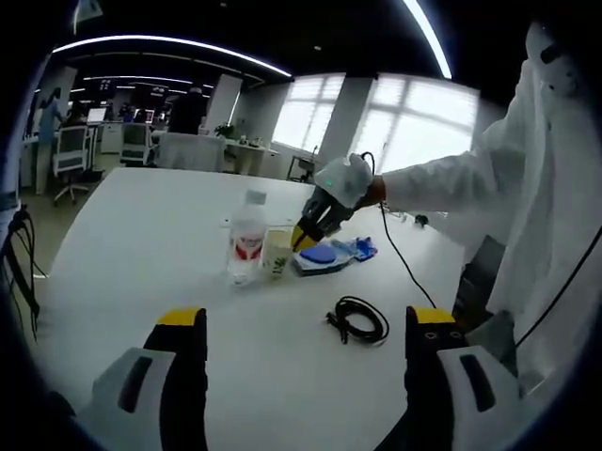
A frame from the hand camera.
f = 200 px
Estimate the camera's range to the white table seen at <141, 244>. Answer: Measured from the camera, the white table seen at <141, 244> is 12.3 inches away.
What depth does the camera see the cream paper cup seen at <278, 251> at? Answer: From the look of it, the cream paper cup seen at <278, 251> is 14.3 inches from the camera.
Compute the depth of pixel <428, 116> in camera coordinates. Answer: From the viewpoint of this photo, pixel <428, 116> is 78.9 inches away.
